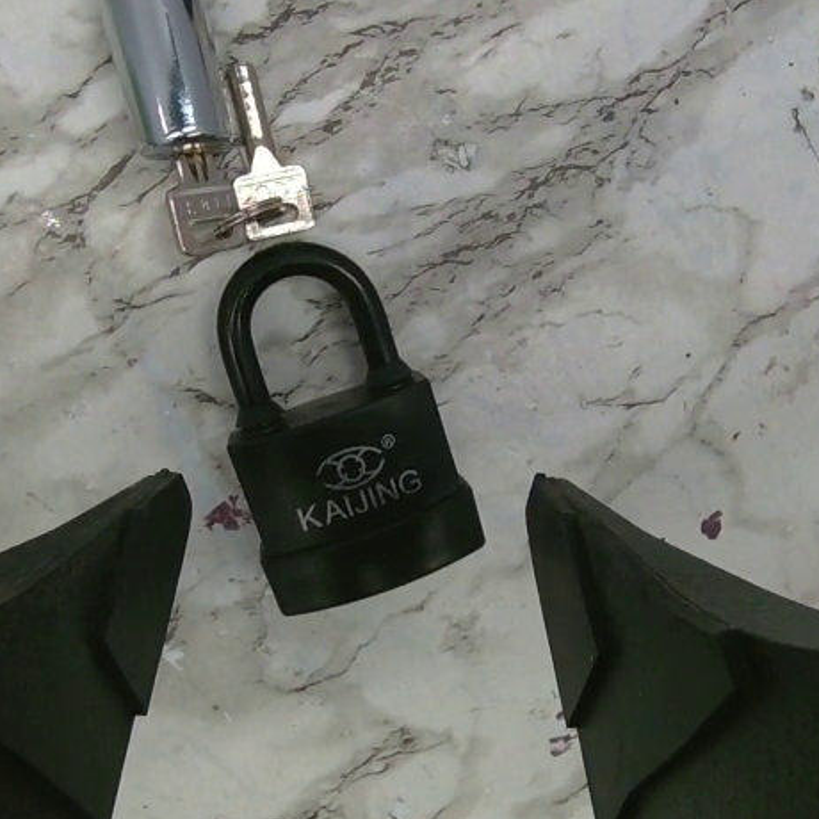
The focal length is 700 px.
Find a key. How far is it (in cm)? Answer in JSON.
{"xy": [269, 184], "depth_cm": 17.1}
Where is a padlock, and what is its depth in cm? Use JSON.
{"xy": [360, 502], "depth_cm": 17.1}
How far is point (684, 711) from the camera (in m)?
0.074
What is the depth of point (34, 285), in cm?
17.1
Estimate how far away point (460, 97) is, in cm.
17.6
